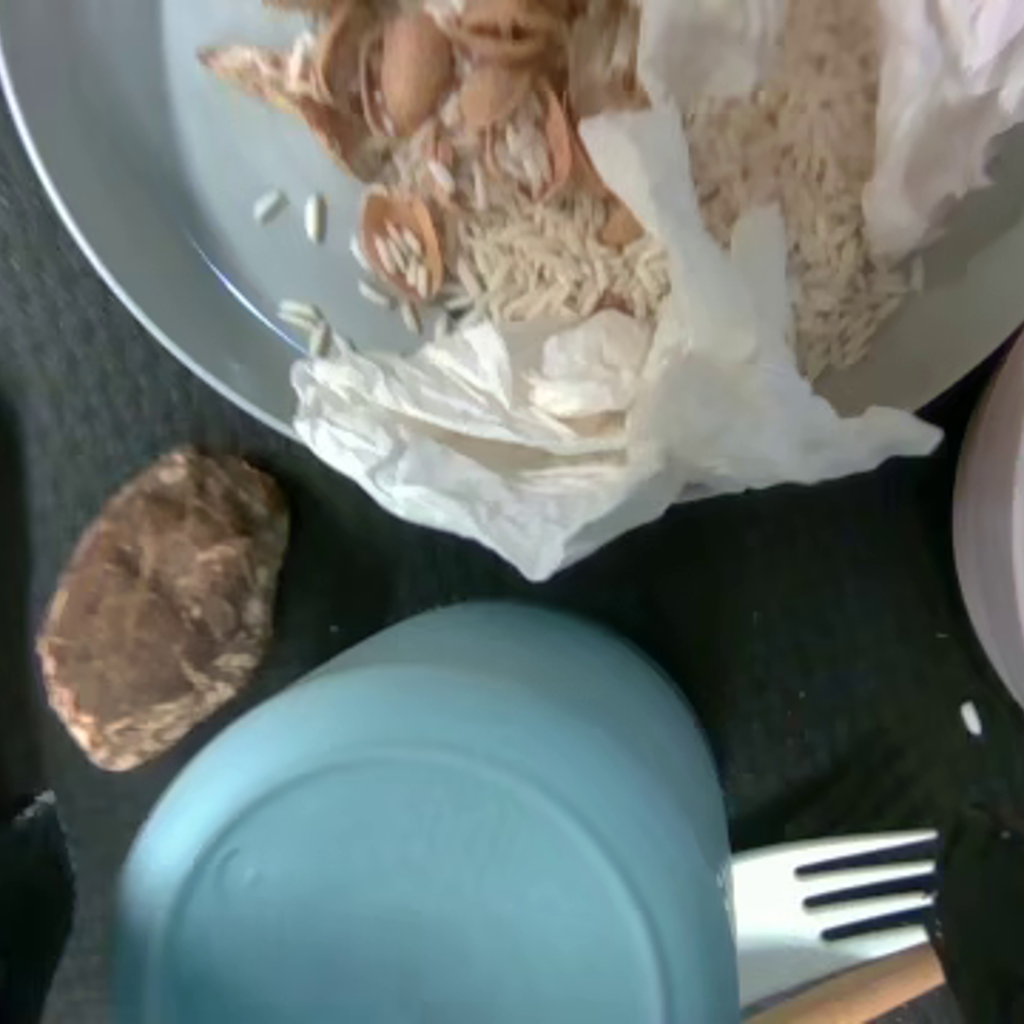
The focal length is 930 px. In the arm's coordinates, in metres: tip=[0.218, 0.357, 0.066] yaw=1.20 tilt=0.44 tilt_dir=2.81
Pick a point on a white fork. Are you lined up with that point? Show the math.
White fork: at (792, 954)
Spot straight below the gripper: (501, 849)
Error right in the picture ≈ 0.048 m
Error up in the picture ≈ -0.041 m
Picture right, in the arm's axes = (cos(yaw), sin(yaw)) = (cos(1.20), sin(1.20)) = (0.362, 0.932)
Picture up, in the arm's axes = (-sin(yaw), cos(yaw)) = (-0.932, 0.362)
Move = error right · picture right + error up · picture up = 0.048 · (0.362, 0.932) + (-0.041) · (-0.932, 0.362) = (0.056, 0.030) m
Target = tip + move = (0.218, 0.357) + (0.056, 0.030) = (0.274, 0.387) m
Distance to move = √(0.056² + 0.030²) = 0.064 m
Lined up (within 0.02 m)? 0.064 ≥ 0.02, so no
